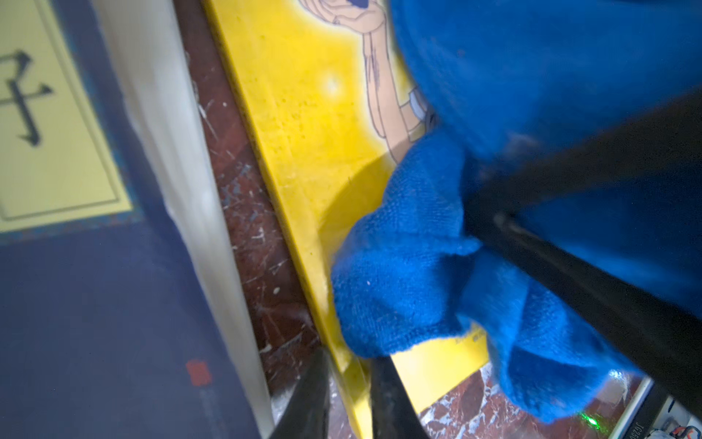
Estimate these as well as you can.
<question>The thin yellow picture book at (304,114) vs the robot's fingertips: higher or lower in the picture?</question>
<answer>higher</answer>
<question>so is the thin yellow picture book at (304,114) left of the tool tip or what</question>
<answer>yes</answer>
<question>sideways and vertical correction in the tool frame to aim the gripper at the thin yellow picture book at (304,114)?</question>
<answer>left 15 millimeters, then up 80 millimeters</answer>
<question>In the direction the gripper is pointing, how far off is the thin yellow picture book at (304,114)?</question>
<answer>23 millimeters</answer>
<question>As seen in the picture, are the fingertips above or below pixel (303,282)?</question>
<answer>below</answer>
